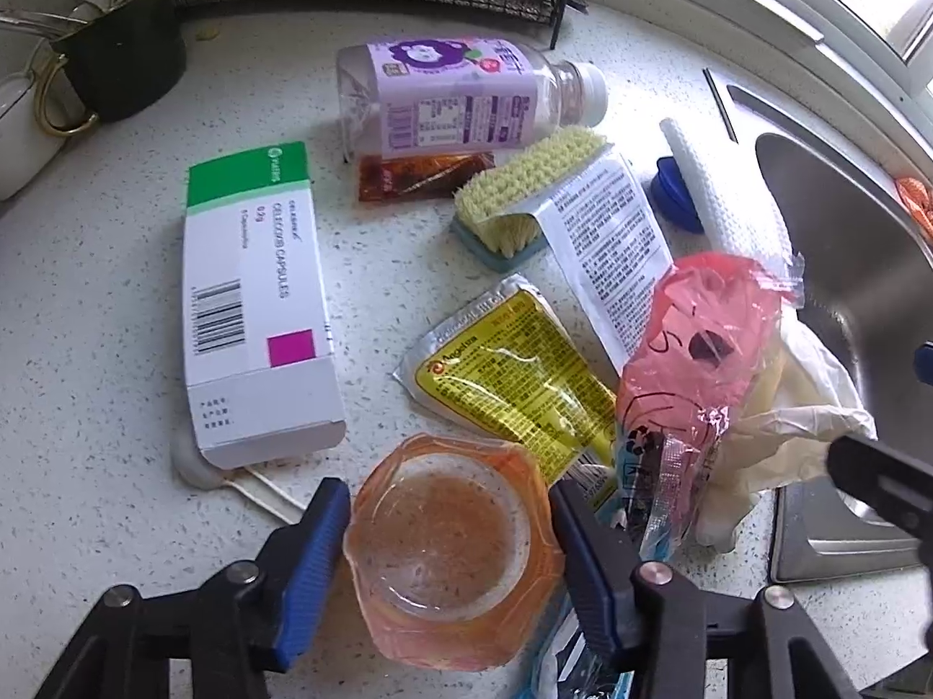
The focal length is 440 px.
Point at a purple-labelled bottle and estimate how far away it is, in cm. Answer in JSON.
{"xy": [453, 97], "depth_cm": 15.7}
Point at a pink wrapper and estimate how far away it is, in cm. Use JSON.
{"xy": [690, 357], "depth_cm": 12.8}
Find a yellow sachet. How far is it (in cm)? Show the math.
Pixel: (506, 378)
Opposite edges: (453, 315), (566, 470)
Size in the image = sqrt((566 - 453)^2 + (470 - 315)^2) = 192 px
Physical size ≈ 7.3 cm
Distance = focal length * physical size / size in the image = 440 * 7.3 / 192 = 16.7 cm
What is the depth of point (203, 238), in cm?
14.9
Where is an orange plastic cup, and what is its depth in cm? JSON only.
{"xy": [450, 540], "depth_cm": 10.5}
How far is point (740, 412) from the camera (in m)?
0.129
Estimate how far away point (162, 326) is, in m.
0.163
